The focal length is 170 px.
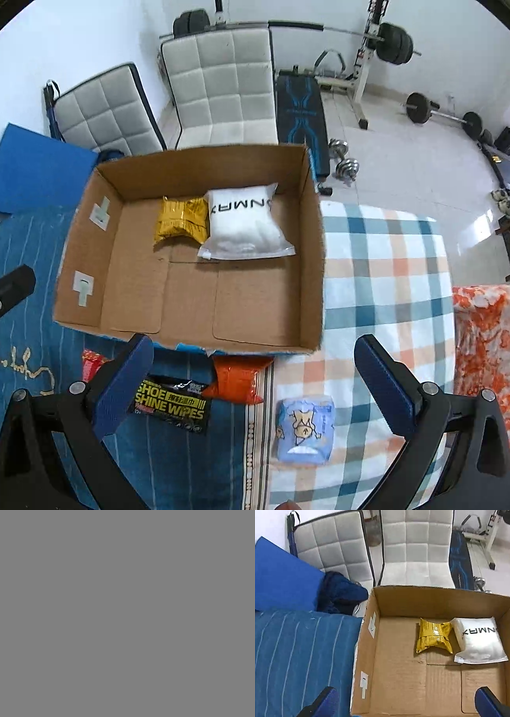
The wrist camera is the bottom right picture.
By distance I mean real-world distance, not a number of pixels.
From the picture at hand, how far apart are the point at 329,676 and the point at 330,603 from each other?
48.3 centimetres

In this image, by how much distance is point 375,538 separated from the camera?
180.0cm

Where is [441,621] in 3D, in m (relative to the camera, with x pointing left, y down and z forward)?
(-0.142, 0.018, 0.388)

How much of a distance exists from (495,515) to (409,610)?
169.5 cm

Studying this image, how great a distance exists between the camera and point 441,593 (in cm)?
32.5

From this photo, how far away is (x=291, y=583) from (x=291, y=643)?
0.36 meters

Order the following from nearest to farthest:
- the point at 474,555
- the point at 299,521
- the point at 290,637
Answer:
1. the point at 290,637
2. the point at 299,521
3. the point at 474,555

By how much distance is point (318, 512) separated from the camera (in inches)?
34.83

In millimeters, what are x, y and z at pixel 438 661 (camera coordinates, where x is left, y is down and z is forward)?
(-122, 104, 339)

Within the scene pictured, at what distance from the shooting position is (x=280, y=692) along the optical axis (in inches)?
13.19

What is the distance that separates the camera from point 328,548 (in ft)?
2.55

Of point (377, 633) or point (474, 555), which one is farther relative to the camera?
point (474, 555)

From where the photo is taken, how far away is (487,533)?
152.8 centimetres

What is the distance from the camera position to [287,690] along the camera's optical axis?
33.7 cm

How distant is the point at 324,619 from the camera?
0.44 metres

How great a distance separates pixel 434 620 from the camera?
394 millimetres

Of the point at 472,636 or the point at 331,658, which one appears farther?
the point at 331,658

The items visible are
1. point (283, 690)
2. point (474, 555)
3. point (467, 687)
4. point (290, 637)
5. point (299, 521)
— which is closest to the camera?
point (467, 687)

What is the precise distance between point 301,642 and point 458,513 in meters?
1.91

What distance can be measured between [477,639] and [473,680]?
95mm

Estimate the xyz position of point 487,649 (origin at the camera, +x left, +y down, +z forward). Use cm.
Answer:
(-20.9, 6.8, 28.3)

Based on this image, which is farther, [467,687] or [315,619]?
[315,619]

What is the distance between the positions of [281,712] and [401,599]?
40.5 cm
